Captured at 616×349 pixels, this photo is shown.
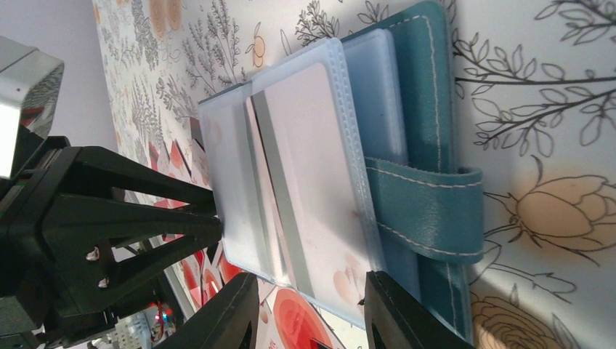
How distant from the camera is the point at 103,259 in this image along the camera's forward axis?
15.8cm

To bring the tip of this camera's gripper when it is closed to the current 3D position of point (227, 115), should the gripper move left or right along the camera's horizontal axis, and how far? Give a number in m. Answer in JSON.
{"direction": "left", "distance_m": 0.042}

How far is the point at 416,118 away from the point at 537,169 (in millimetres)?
30

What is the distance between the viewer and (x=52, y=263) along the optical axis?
5.45 inches

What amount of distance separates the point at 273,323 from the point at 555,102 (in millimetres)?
181

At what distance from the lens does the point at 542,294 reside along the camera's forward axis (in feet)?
0.233

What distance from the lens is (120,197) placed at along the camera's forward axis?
188 mm

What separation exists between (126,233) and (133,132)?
339 mm

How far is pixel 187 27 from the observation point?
0.667ft

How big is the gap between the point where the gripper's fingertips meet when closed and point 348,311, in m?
0.024

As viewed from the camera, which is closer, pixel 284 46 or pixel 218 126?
pixel 284 46

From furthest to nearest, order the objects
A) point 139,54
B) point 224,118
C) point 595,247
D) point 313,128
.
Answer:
point 139,54
point 224,118
point 313,128
point 595,247

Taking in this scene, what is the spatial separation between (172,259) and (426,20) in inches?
6.70

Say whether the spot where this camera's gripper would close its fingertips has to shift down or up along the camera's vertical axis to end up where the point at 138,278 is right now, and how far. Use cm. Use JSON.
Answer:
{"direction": "down", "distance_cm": 2.2}

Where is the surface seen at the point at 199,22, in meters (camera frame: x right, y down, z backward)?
(-0.066, -0.093, -0.187)

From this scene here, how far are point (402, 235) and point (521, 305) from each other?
32mm

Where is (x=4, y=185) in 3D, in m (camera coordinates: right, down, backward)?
(-0.142, 0.004, -0.144)

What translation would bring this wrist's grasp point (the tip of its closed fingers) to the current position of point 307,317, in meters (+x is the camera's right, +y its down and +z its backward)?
(-0.003, 0.037, -0.062)

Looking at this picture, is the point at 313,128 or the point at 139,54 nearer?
the point at 313,128

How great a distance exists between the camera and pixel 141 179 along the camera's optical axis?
17.9cm

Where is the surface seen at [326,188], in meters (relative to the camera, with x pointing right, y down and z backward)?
(0.006, 0.004, -0.103)

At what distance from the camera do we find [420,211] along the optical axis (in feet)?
0.259

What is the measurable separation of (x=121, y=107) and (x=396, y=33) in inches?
19.46

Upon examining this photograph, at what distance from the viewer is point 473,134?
0.249 ft

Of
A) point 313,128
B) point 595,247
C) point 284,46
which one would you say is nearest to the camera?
point 595,247

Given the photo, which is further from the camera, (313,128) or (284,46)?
(284,46)

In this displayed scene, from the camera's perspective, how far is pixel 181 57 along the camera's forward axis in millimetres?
223
